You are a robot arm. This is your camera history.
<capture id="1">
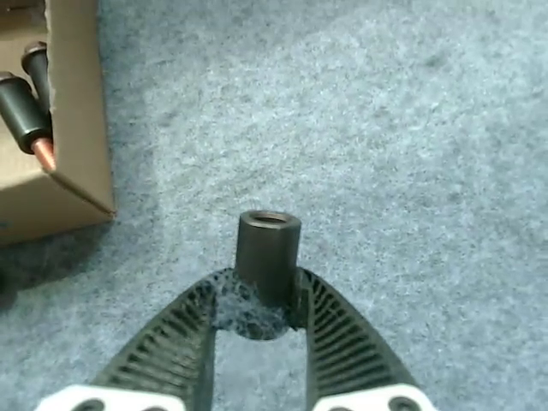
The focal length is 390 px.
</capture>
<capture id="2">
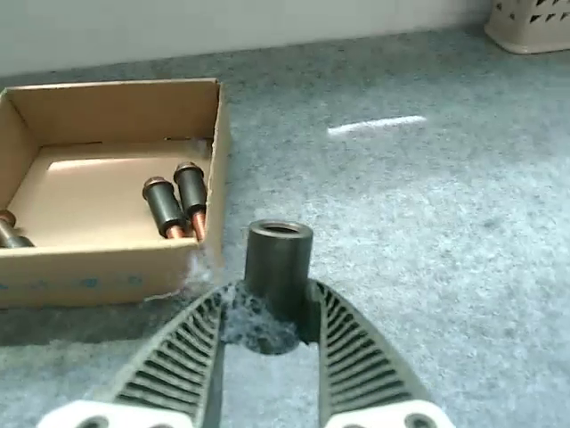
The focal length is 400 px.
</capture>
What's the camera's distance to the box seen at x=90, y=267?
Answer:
7.8 inches
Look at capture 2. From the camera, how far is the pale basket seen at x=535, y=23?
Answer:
15.4 inches
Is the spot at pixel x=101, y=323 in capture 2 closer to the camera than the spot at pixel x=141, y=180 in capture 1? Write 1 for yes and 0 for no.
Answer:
0
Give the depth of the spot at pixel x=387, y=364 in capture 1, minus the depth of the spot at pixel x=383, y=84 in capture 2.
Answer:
-11.6 inches
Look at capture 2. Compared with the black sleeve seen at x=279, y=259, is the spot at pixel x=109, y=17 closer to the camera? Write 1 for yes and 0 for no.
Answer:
0
